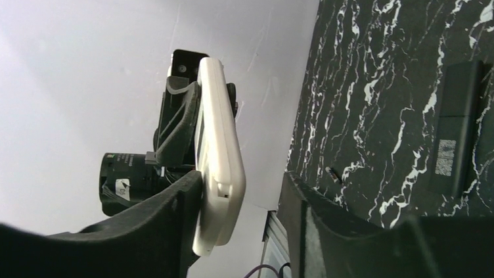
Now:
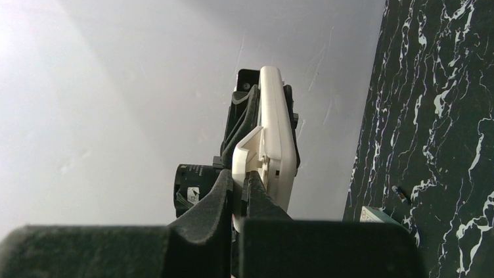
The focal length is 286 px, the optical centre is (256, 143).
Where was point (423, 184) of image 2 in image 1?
[353, 165]
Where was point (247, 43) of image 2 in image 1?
[182, 17]
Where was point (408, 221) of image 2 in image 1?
[340, 199]
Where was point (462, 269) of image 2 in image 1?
hidden
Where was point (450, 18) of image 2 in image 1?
[381, 11]
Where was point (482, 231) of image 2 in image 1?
[400, 207]
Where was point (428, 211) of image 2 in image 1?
[357, 190]
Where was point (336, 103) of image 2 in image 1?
[274, 85]
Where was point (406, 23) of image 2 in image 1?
[341, 11]
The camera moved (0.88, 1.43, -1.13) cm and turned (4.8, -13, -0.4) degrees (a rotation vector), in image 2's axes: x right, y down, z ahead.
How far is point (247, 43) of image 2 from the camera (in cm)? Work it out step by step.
In image 1: (182, 17)
Lens distortion: small
With the camera's turn undone = (182, 17) rotated by (-4.8, 13, 0.4) degrees = (250, 48)
Disparity in y = 48 - 43 = 5 px, too small to triangulate
Depth ≈ 67.9 cm
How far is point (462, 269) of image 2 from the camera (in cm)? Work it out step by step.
In image 1: hidden, so can't triangulate
Depth ≈ 36.0 cm
